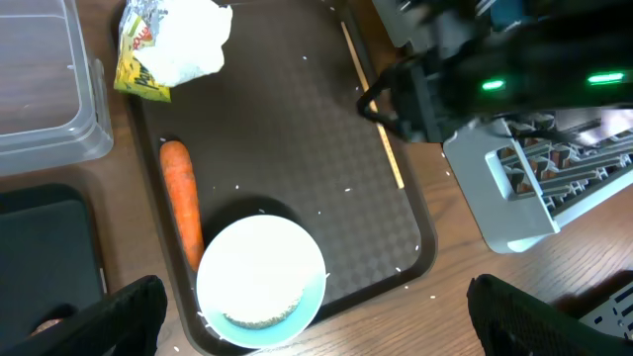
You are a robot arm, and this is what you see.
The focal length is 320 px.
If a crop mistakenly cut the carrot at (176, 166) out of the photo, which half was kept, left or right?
right

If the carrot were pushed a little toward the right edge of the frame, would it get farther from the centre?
no

